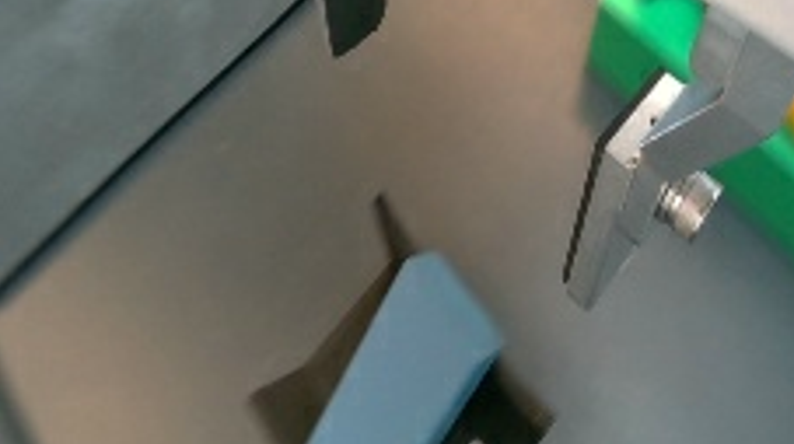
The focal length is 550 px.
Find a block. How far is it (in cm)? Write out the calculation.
Pixel: (431, 340)
Opposite edges: (348, 367), (445, 430)
Size in pixels = sqrt((445 - 348)^2 + (430 - 367)^2) = 116 px
Physical size: about 5.4 cm
Distance = focal length * physical size / size in pixels = 550 * 5.4 / 116 = 25.6 cm
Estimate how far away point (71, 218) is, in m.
0.37
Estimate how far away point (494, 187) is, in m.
0.36
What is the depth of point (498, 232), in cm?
35.1
